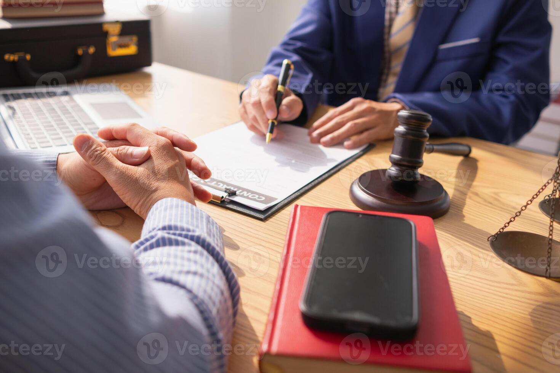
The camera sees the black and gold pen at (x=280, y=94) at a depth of 40.3 in.
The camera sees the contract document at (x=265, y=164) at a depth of 35.8 in.
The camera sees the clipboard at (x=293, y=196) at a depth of 32.6 in.
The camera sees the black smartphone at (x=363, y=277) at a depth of 23.7 in.
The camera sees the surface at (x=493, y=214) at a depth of 32.5 in.
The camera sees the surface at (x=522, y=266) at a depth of 28.7 in.
